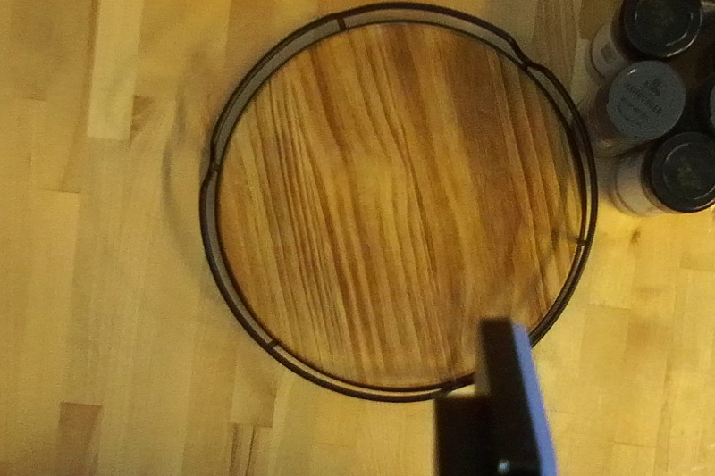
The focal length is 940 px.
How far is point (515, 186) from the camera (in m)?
0.584
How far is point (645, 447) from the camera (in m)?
0.617
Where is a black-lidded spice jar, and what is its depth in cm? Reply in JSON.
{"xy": [674, 172], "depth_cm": 50.0}
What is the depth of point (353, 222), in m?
0.587
